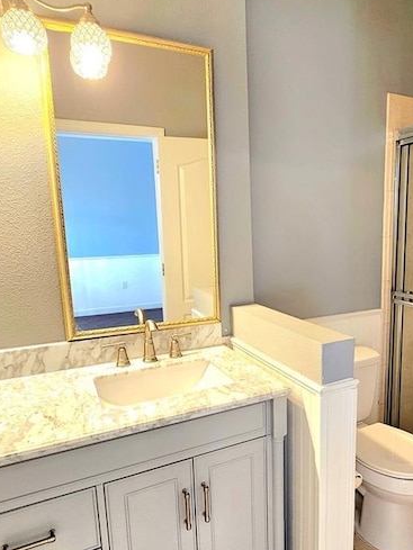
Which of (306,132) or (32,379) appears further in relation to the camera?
(306,132)

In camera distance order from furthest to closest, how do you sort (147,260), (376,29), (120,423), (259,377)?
(376,29), (147,260), (259,377), (120,423)

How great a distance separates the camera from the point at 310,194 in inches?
73.6

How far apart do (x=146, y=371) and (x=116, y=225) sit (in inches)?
20.9

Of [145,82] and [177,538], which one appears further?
[145,82]

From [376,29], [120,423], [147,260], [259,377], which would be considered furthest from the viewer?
[376,29]

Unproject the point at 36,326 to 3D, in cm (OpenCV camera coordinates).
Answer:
(-56, 18, 145)

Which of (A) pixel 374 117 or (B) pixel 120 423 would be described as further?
(A) pixel 374 117

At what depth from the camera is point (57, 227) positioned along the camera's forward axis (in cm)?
144

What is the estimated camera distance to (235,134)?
1.64 meters

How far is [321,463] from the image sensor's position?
1.14 m

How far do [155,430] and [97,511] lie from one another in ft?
0.82

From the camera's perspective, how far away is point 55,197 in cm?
143

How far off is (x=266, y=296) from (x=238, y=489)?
2.83 ft

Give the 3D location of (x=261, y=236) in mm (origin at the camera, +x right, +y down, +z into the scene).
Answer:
(259, -166, 1797)

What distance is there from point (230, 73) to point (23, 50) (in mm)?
708

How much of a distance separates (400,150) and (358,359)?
112 cm

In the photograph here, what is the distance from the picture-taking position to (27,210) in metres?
1.42

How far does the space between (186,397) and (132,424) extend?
7.9 inches

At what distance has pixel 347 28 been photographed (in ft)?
6.16

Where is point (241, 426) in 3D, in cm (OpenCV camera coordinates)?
(11, 47, 119)

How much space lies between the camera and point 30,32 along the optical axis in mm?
1293

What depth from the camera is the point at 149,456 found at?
110cm
